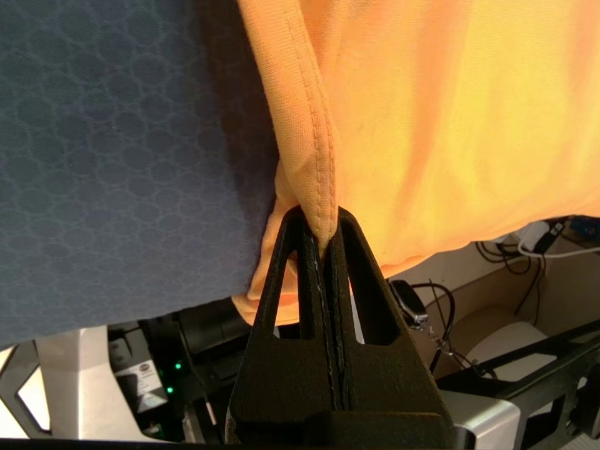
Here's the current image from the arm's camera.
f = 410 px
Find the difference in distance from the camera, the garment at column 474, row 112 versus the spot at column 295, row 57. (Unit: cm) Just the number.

6.0

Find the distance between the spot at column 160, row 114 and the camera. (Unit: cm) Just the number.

9.8

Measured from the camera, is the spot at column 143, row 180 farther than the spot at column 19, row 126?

Yes.

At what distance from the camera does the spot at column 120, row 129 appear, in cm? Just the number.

9.6

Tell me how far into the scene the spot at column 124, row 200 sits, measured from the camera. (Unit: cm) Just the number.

10.7

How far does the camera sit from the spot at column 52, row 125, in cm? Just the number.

8.8

